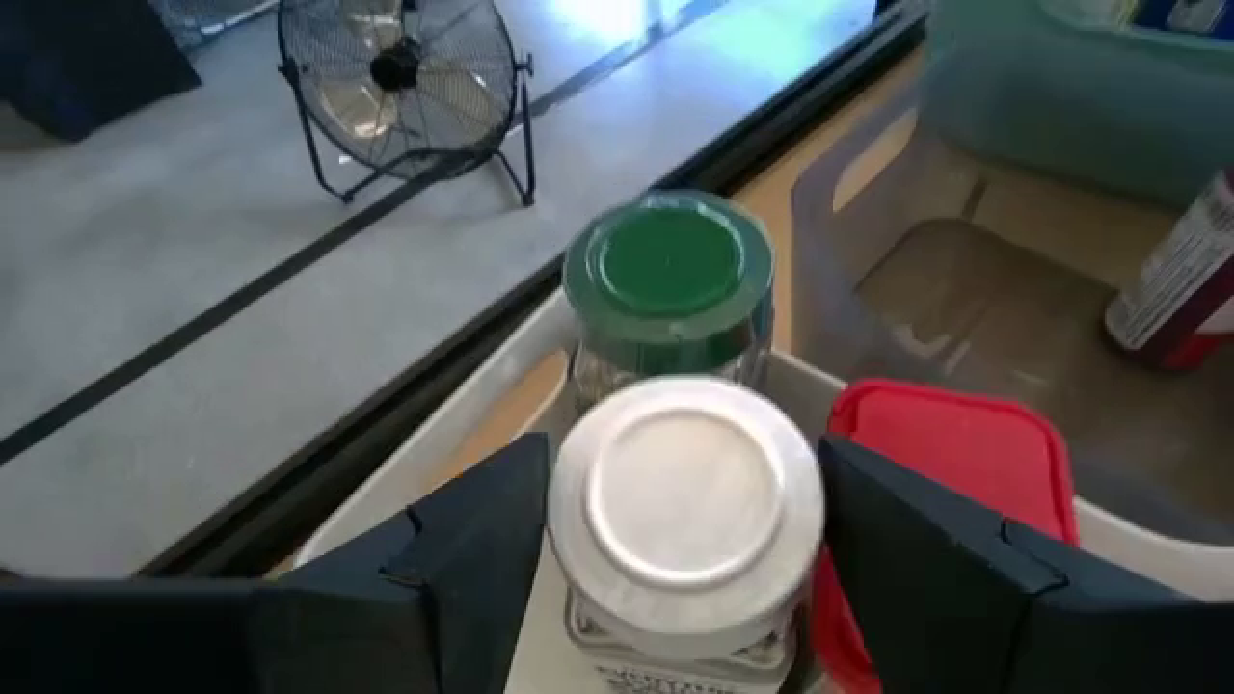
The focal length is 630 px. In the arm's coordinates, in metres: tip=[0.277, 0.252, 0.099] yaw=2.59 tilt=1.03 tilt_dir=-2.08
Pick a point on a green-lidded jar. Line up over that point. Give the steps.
Green-lidded jar: pixel (668, 270)
Going straight down, the gripper lands at: (680, 462)
Offset right in the picture: about 0.000 m
Offset up in the picture: about 0.040 m
Picture right, in the arm's axes = (cos(yaw), sin(yaw)) = (cos(2.59), sin(2.59)) = (-0.852, 0.524)
Picture up, in the arm's axes = (-sin(yaw), cos(yaw)) = (-0.524, -0.852)
Move = offset right * picture right + offset up * picture up = 0.000 * (-0.852, 0.524) + 0.040 * (-0.524, -0.852) = (-0.021, -0.034) m
New position = tip + move = (0.277, 0.252) + (-0.021, -0.034) = (0.256, 0.218) m
Length of the move = sqrt((-0.021)^2 + (-0.034)^2) = 0.040 m
Lined up to begin with (within 0.02 m)? 0.040 >= 0.02, so no
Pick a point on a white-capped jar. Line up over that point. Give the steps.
White-capped jar: pixel (687, 480)
Going straight down, the gripper lands at: (680, 462)
Offset right in the picture: about 0.001 m
Offset up in the picture: about -0.009 m
Picture right, in the arm's axes = (cos(yaw), sin(yaw)) = (cos(2.59), sin(2.59)) = (-0.852, 0.524)
Picture up, in the arm's axes = (-sin(yaw), cos(yaw)) = (-0.524, -0.852)
Move = offset right * picture right + offset up * picture up = 0.001 * (-0.852, 0.524) + (-0.009) * (-0.524, -0.852) = (0.004, 0.008) m
New position = tip + move = (0.277, 0.252) + (0.004, 0.008) = (0.281, 0.260) m
Length of the move = sqrt(0.004^2 + 0.008^2) = 0.009 m
Lined up to begin with (within 0.02 m)? 0.009 < 0.02, so yes
